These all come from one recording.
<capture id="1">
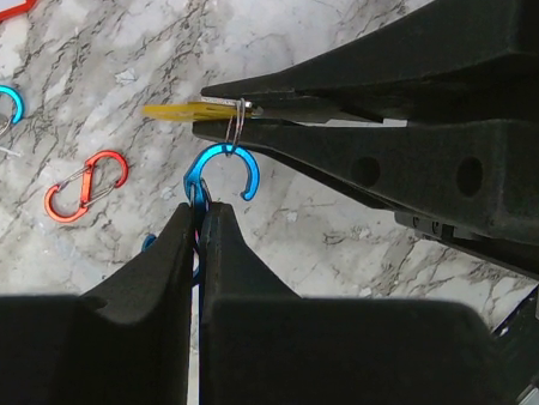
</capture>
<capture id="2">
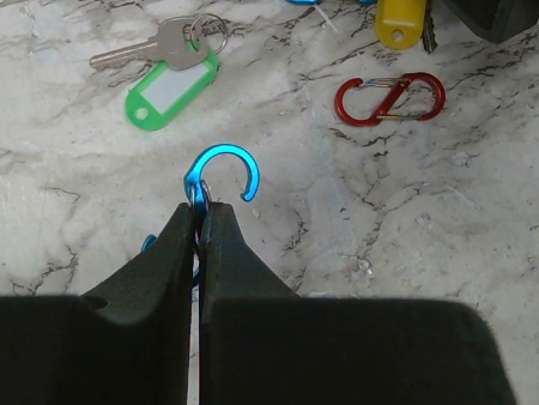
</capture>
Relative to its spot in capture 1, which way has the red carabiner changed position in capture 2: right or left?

Right

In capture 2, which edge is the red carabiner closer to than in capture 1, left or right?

Right

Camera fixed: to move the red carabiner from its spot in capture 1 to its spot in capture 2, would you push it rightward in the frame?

Yes

